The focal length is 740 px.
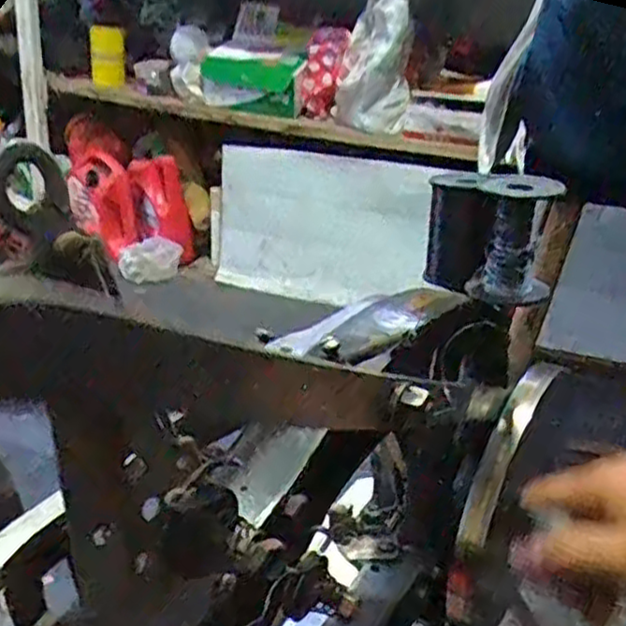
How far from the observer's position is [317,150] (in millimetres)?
1621

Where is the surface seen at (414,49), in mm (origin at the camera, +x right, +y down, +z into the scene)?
(182, -470, 1343)

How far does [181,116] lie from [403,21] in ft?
1.865

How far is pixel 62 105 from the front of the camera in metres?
1.711

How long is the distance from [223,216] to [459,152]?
1.945ft

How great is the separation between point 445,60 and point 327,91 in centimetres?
29.1

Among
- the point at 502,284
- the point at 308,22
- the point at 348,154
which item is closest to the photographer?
the point at 502,284

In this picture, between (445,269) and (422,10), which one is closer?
(445,269)

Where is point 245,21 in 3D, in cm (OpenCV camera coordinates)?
(-13.2, -57.0, 147.8)

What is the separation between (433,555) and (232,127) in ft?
4.311

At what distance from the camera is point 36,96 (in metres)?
1.675

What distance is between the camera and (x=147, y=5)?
5.001 ft

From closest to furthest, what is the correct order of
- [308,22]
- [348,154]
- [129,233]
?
1. [308,22]
2. [348,154]
3. [129,233]

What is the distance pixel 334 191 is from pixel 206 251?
382 millimetres

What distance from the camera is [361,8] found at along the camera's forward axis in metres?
1.325

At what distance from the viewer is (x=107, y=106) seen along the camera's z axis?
170.6cm

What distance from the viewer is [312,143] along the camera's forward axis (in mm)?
1620

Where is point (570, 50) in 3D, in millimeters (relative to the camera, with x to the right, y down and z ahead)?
(247, -252, 722)

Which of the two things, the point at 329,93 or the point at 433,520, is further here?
the point at 329,93

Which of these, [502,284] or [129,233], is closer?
[502,284]

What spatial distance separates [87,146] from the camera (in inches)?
68.94

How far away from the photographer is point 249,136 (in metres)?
1.630

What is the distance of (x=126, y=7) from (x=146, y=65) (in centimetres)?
11.5
